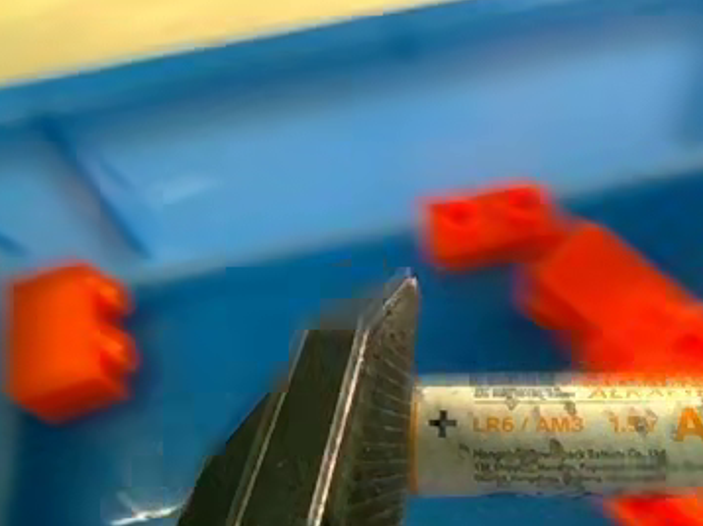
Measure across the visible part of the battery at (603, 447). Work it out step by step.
Physical size ≈ 1.5 cm
Opposite edges: (602, 378), (604, 494)
Size in pixels = √((604 - 602)² + (494 - 378)²) = 116 px
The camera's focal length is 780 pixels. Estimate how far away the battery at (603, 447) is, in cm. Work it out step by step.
Distance = focal length × physical size / size in pixels = 780 × 1.5 / 116 = 10.1 cm
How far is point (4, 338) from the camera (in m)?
0.186
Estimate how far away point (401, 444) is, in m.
0.092
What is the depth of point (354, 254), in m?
0.204
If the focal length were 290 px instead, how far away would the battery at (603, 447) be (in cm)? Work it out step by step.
Distance = focal length × physical size / size in pixels = 290 × 1.5 / 116 = 3.8 cm
